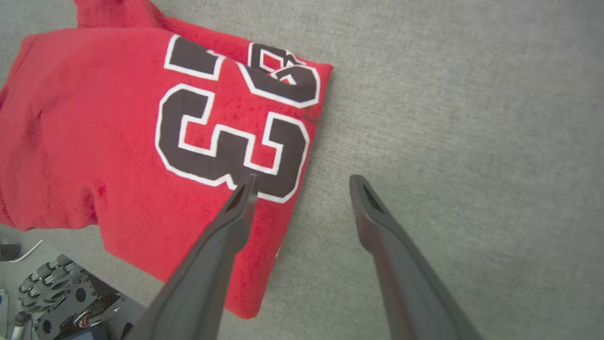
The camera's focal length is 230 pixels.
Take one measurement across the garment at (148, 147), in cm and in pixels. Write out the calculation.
Physical size ≈ 15.6 cm
Edge pixels: (111, 252), (193, 24)
Size in the image = sqrt((193 - 111)^2 + (252 - 24)^2) = 242 px
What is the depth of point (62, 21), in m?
0.197
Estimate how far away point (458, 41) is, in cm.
13.7
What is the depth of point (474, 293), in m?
0.125
